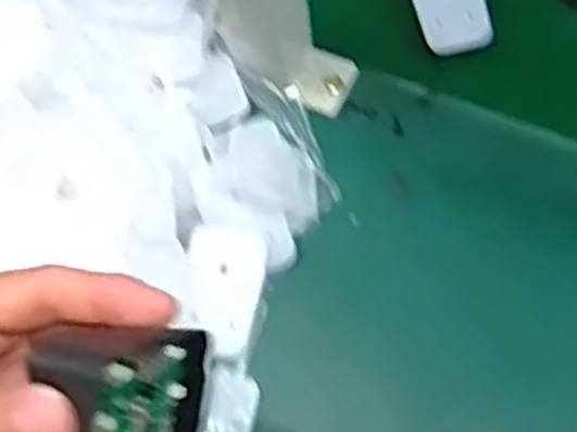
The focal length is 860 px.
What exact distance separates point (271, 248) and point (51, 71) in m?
0.16

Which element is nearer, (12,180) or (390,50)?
(12,180)

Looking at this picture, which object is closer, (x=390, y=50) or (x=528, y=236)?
(x=528, y=236)

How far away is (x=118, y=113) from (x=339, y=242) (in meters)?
0.14

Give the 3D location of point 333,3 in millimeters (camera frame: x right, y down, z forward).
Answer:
(31, -147, 586)

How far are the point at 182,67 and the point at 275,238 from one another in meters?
0.11

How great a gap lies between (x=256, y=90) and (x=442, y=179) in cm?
12.3

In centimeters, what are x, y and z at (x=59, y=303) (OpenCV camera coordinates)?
(-7.0, 2.7, 27.6)

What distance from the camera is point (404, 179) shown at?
1.680ft

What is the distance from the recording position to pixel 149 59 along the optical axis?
49.8 cm

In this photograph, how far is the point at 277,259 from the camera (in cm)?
48.9

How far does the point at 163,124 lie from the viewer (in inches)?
19.37

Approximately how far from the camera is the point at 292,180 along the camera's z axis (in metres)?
0.50

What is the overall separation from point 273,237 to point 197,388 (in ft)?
0.76

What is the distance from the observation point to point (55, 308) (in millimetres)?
275

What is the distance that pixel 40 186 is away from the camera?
0.47m

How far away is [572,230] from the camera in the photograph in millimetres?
488

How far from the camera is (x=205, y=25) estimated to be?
50.9cm

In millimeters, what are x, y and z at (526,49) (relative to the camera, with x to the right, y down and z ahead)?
(168, -118, 590)

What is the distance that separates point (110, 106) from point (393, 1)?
0.722ft
